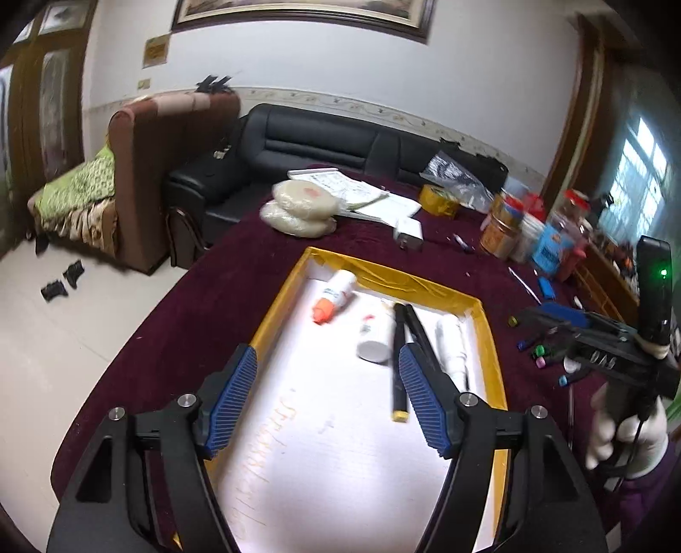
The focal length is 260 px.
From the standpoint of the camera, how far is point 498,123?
4.172 feet

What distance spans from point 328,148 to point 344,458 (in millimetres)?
1522

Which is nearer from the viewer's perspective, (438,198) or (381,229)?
(381,229)

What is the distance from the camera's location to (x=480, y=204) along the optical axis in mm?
1175

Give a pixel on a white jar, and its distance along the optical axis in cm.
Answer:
[377, 336], 23.2 cm

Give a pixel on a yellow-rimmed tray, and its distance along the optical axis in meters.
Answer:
(277, 311), 0.229 meters

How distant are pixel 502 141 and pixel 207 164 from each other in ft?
6.19

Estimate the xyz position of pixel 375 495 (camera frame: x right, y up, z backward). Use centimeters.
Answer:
(3.5, -16.1, -14.4)

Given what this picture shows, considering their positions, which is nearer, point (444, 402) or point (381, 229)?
point (444, 402)

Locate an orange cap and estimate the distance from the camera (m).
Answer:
(324, 310), 0.265 m

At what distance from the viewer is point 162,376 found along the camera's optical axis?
181 mm

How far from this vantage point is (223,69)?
1.32 meters

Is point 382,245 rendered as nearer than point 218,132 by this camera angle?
Yes

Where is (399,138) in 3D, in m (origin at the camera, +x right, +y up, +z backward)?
(0.428, 0.841, -1.366)

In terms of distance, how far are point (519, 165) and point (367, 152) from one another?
1.17m

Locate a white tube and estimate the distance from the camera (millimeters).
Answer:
[453,349], 244 millimeters

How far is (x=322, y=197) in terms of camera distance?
16.49 inches

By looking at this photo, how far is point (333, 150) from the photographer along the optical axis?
4.580 ft

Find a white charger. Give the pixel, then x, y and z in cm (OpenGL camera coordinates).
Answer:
[409, 234], at (13.9, 7.7, -42.9)

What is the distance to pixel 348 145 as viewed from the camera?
4.502ft

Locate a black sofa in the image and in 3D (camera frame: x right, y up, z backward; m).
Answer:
[341,145], at (0.077, 0.773, -1.374)

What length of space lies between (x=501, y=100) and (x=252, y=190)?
1.75 meters

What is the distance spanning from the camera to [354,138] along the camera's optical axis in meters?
1.35
